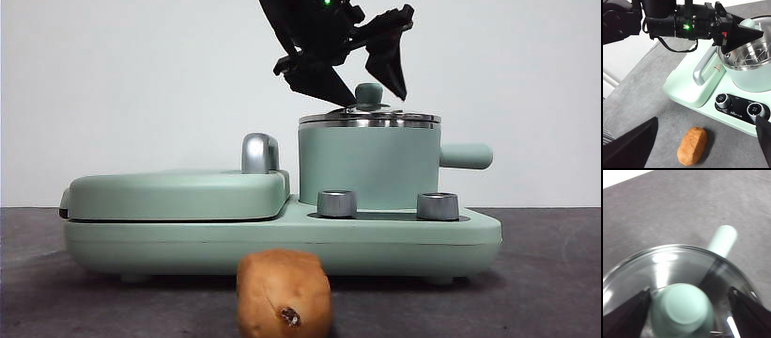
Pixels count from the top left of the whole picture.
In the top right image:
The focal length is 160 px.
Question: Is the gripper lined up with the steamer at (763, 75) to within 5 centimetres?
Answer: no

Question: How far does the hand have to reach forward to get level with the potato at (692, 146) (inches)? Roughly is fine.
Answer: 7 inches

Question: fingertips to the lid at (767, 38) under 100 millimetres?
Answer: no

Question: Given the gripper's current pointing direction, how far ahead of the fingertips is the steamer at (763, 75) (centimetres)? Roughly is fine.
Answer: 19 centimetres

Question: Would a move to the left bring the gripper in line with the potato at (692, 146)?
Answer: yes

